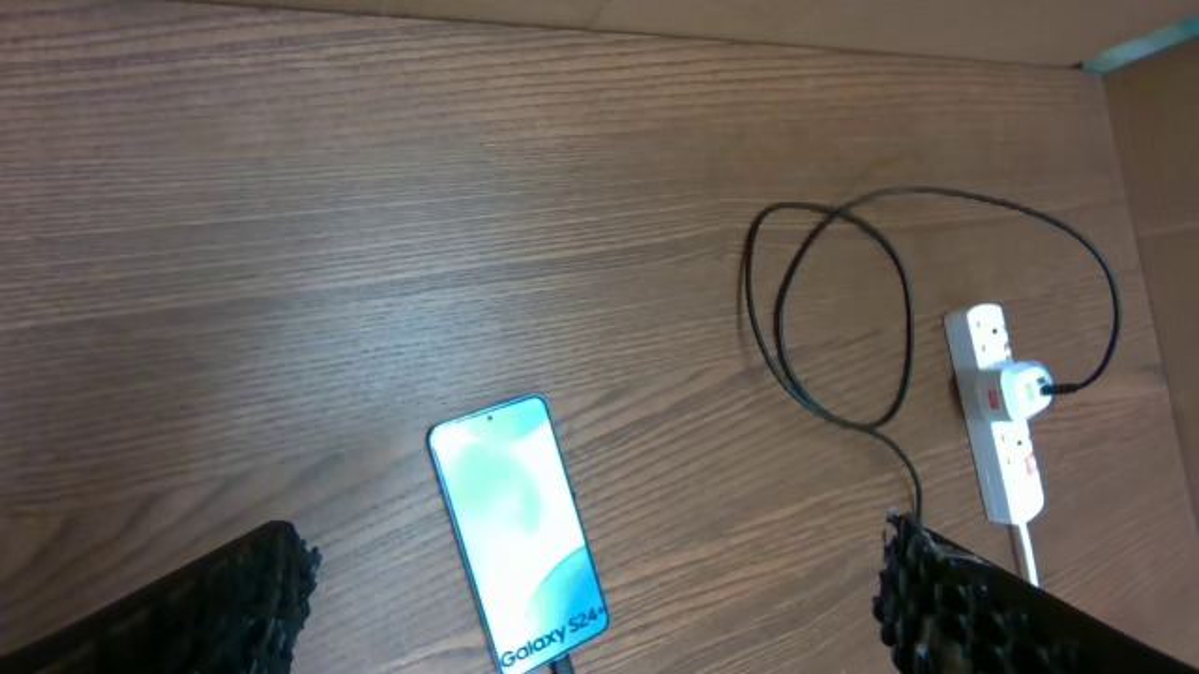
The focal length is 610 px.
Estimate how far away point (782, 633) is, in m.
0.46
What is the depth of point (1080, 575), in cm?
64.1
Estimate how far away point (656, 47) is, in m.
0.47
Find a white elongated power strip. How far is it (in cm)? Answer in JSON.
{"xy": [976, 326], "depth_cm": 56.3}
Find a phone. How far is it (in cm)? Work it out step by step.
Position in the image: (497, 455)
Edges: (463, 553), (580, 517)
Size in pixels = √((580 − 463)² + (553 − 517)²) = 122 px
Physical size ≈ 7.4 cm
Distance from the camera = focal length × physical size / size in pixels = 610 × 7.4 / 122 = 37.0 cm
